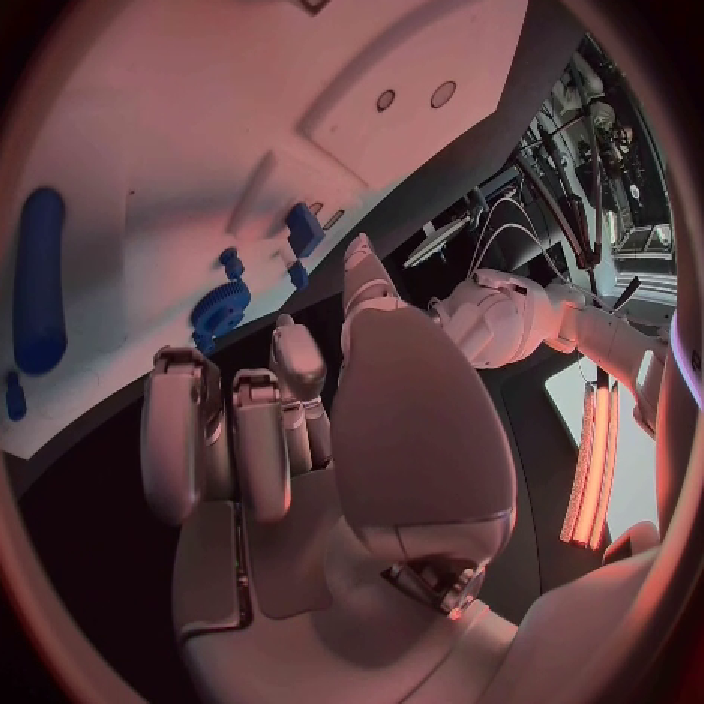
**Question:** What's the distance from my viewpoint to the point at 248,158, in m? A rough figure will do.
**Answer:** About 0.07m.

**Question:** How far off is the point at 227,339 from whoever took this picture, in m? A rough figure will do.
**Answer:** About 0.30m.

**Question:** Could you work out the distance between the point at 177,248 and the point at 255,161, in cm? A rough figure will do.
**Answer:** About 6cm.

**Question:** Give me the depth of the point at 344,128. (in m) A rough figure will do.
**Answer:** About 0.08m.

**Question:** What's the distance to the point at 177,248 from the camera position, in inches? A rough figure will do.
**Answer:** About 3in.

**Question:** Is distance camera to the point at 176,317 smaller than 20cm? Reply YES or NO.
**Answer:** YES.

